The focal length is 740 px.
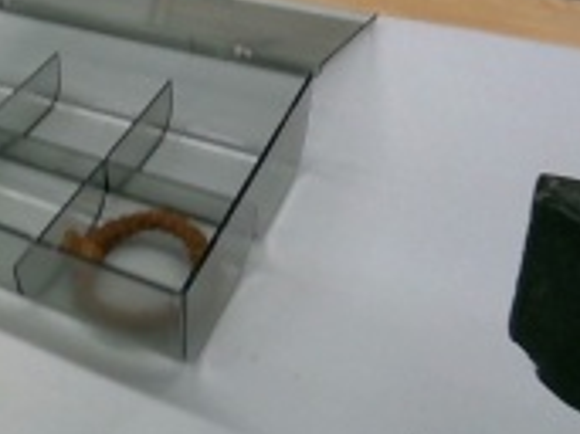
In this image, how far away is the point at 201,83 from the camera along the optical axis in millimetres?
313

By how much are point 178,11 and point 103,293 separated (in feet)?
0.719

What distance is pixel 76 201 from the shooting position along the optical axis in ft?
0.858

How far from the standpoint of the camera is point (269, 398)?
0.239 m

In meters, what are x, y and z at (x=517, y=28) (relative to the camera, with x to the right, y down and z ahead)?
(0.125, -0.108, 0.451)

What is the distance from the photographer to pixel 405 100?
360mm

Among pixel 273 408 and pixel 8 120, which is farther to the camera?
pixel 8 120

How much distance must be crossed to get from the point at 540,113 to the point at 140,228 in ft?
0.631

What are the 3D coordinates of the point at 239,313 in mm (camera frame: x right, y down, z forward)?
(-19, 33, 261)

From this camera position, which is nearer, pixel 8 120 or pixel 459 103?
pixel 8 120

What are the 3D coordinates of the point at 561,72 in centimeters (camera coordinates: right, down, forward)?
(12.6, -7.0, 38.5)

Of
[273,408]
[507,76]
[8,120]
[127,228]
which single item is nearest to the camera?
[273,408]

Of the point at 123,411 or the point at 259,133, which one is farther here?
the point at 259,133

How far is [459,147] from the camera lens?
0.338 m

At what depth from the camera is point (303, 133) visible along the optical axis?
11.98 inches

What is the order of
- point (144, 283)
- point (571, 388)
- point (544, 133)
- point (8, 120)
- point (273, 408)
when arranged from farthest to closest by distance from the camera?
point (544, 133), point (8, 120), point (273, 408), point (144, 283), point (571, 388)

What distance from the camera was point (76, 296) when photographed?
0.762 ft

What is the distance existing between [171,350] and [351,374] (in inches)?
2.26

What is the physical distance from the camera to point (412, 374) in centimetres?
25.1

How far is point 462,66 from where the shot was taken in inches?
15.08

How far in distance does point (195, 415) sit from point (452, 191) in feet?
0.472

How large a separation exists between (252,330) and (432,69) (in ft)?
0.604

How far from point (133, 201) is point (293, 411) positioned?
0.102 metres
